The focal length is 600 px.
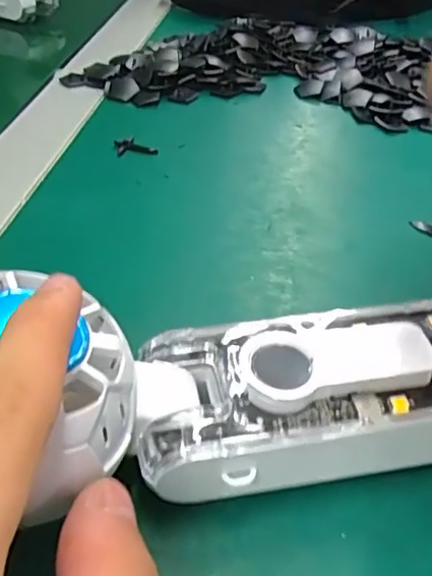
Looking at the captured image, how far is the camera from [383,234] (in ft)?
0.893

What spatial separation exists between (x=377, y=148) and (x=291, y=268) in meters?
0.120

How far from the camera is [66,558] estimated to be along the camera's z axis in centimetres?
11.6

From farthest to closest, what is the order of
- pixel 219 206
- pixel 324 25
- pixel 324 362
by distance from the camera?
pixel 324 25, pixel 219 206, pixel 324 362

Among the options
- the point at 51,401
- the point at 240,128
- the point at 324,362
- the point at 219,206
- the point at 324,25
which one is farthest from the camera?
the point at 324,25

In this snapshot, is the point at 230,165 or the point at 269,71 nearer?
the point at 230,165

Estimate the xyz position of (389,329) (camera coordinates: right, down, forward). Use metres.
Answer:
(0.052, 0.012, 0.183)

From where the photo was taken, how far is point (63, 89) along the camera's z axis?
0.368 m

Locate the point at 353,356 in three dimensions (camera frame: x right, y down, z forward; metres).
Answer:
(0.039, 0.019, 0.175)

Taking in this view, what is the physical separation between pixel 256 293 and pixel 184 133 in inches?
5.11

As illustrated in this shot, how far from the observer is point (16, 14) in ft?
1.502

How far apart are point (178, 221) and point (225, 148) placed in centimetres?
6.8

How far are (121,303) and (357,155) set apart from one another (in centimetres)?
16.2

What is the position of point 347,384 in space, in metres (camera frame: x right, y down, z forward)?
(0.036, 0.026, 0.168)

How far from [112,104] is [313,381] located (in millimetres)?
248

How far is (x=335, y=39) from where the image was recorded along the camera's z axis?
0.416 meters

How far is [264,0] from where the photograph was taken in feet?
1.530

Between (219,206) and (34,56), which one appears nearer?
(219,206)

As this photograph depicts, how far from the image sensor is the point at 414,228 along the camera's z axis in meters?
0.274

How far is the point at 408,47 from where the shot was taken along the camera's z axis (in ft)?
1.346

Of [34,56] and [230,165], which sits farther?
[34,56]

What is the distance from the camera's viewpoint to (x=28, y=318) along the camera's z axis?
0.130 meters

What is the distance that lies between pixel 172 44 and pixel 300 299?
0.252m
